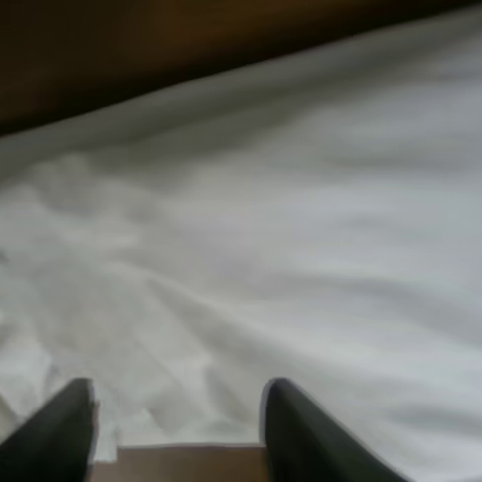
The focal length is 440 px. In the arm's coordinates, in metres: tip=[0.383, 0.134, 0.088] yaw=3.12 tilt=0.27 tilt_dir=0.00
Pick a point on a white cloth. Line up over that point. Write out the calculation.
White cloth: at (320, 220)
Going straight down, the gripper lands at: (244, 224)
Gap right in the picture ≈ 0.030 m
Gap up in the picture ≈ 0.006 m
Picture right, in the arm's axes = (cos(yaw), sin(yaw)) = (cos(3.12), sin(3.12)) = (-1.000, 0.022)
Picture up, in the arm's axes = (-sin(yaw), cos(yaw)) = (-0.022, -1.000)
Move = gap right × picture right + gap up × picture up = 0.030 × (-1.000, 0.022) + 0.006 × (-0.022, -1.000) = (-0.030, -0.005) m
Target = tip + move = (0.383, 0.134) + (-0.030, -0.005) = (0.353, 0.129) m
Distance to move = √((-0.030)² + (-0.005)²) = 0.030 m
Already lined up (within 0.02 m)? 0.030 ≥ 0.02, so no
